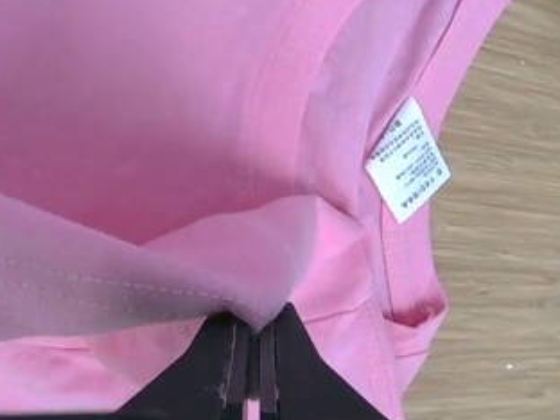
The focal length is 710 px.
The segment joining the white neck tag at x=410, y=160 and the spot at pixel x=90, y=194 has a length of 12.4 centimetres.
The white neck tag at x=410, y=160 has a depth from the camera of 27.8 centimetres.
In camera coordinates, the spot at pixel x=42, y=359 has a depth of 23.8 centimetres.
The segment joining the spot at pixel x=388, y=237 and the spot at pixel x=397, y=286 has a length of 2.2 centimetres.
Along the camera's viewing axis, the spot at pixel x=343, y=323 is 27.5 centimetres out.
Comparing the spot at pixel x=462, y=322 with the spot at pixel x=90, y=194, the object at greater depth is the spot at pixel x=462, y=322.
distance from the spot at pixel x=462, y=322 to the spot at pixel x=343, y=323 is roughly 8.1 centimetres
